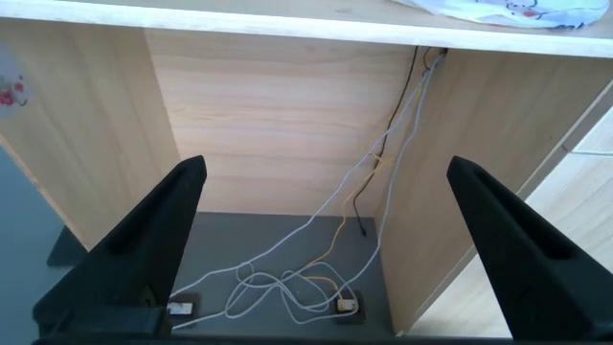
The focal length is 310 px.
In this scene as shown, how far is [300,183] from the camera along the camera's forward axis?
1.218 metres

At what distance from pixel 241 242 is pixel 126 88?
27.62 inches

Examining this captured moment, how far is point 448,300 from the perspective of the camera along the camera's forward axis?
0.818 meters

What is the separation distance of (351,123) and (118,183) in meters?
0.664

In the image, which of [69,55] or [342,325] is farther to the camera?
[342,325]

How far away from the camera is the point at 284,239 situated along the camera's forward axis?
1272 millimetres

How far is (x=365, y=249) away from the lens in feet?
4.154

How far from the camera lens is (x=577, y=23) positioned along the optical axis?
0.315 meters

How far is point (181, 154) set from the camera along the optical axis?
1116mm

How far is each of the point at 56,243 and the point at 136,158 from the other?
2.082 ft

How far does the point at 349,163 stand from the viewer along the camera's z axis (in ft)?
3.761

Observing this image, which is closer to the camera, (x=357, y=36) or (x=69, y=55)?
(x=357, y=36)

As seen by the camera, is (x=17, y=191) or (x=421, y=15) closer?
(x=421, y=15)

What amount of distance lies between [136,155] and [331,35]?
0.684m

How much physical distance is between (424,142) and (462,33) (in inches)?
25.29

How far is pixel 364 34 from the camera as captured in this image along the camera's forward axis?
0.972ft

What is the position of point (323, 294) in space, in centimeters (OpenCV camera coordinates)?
(5.5, 41.3, 115.0)

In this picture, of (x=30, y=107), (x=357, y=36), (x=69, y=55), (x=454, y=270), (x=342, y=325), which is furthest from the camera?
(x=342, y=325)

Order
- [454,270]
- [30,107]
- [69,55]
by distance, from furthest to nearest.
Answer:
[454,270] > [69,55] > [30,107]

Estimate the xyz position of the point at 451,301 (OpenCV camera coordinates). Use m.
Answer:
(0.363, 0.312, 0.824)

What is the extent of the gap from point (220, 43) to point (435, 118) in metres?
0.594

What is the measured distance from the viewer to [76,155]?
23.59 inches

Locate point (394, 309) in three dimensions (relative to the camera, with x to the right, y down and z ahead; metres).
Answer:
(0.290, 0.441, 1.094)
